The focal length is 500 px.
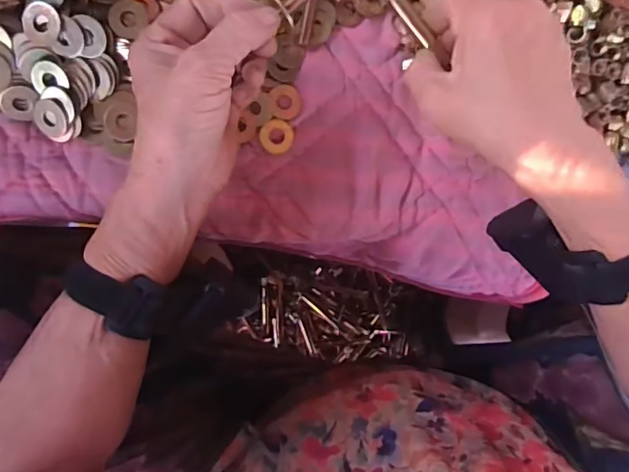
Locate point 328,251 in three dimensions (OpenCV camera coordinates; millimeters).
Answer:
(12, 14, 449)

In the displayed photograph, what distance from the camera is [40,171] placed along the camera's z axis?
1.069ft

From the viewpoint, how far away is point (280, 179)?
1.156 feet

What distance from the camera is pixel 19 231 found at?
32.9cm

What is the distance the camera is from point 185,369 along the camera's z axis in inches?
14.77

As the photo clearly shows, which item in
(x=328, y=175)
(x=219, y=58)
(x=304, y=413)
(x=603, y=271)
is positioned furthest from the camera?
(x=304, y=413)

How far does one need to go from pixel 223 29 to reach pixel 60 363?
0.654 ft

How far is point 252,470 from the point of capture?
13.15 inches

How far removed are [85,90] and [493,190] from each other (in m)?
0.290

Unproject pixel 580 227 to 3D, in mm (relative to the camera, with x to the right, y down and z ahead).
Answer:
(143, -5, 269)

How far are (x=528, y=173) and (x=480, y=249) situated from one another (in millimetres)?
128

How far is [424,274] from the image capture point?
420 mm

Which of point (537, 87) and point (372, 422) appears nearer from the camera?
point (537, 87)

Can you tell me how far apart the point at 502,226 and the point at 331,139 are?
0.133 meters

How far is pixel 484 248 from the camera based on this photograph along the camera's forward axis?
0.385 m

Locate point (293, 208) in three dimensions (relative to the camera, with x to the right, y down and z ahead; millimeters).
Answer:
(-15, -20, 358)

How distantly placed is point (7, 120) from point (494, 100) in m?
0.306

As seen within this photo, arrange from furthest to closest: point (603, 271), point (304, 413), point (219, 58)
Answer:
point (304, 413), point (603, 271), point (219, 58)

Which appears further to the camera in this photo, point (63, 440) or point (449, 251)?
point (449, 251)

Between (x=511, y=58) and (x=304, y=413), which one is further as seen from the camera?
(x=304, y=413)

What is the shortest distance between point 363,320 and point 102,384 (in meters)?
0.524

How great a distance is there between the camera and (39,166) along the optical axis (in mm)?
326

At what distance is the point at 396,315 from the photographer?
0.787 m
